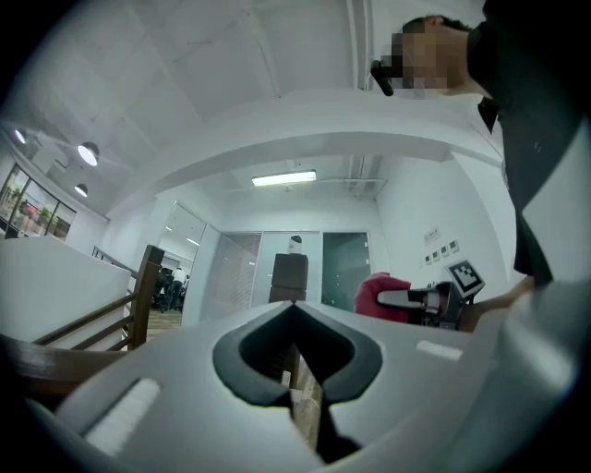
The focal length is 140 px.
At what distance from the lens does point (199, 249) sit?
2.516 meters

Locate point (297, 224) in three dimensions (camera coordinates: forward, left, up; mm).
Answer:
(2725, -101, 207)

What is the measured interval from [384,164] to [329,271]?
206.3 centimetres

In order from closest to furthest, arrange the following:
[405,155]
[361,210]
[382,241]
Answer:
1. [405,155]
2. [382,241]
3. [361,210]

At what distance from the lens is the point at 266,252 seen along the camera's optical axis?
8.626 feet

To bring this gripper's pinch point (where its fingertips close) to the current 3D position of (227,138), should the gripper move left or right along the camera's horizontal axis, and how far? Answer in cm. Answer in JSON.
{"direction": "left", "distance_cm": 64.8}

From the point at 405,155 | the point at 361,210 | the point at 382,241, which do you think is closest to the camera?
the point at 405,155

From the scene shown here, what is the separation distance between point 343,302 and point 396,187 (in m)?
1.932

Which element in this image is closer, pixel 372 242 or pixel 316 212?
pixel 372 242

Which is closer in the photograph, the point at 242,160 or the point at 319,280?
the point at 242,160

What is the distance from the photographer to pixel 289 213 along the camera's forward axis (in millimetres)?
2871

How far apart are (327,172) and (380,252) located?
180.2 cm

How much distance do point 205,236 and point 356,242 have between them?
118.52 inches

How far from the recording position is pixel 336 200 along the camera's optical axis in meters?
2.783

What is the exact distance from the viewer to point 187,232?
228.9cm

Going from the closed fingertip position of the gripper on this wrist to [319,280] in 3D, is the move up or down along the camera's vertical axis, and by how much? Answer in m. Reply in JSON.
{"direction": "down", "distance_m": 0.697}

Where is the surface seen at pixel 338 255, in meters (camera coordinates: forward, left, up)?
(2.357, -0.802, -0.351)

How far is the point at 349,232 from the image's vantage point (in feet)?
8.004

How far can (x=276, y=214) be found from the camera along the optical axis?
292.9 centimetres

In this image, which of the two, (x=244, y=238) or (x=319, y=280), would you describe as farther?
(x=244, y=238)

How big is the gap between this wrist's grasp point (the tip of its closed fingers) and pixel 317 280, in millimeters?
2279

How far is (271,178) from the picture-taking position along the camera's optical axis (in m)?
2.198

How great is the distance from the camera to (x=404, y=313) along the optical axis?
0.565ft

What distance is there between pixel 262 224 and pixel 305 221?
895 mm

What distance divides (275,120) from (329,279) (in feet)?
7.470

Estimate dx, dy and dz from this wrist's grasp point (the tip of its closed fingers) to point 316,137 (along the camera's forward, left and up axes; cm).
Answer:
(74.2, -15.8, 74.3)

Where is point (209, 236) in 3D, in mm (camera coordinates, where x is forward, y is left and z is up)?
(2774, 1817, -14)
